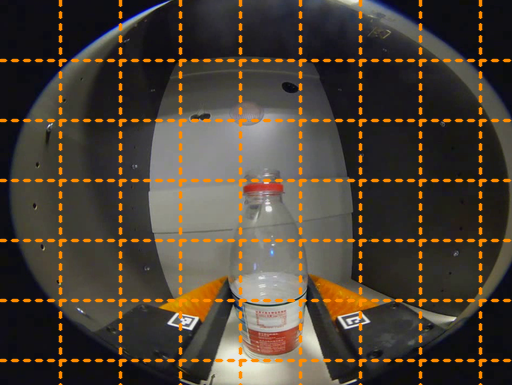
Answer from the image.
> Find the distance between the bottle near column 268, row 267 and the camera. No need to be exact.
It's roughly 9 centimeters from the lens.
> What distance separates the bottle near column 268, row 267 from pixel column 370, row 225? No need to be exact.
~23 centimeters
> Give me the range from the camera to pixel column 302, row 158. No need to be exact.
Its depth is about 28 centimeters.
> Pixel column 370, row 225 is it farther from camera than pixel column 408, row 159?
yes
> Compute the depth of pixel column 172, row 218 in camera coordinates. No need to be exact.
About 24 centimeters from the camera.
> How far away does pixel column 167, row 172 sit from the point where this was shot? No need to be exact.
I'd estimate 25 centimeters.
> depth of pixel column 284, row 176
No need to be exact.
Roughly 27 centimeters.
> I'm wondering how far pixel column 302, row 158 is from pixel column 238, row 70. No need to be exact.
27 centimeters
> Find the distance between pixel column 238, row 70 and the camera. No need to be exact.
The camera is 29 centimeters from pixel column 238, row 70.
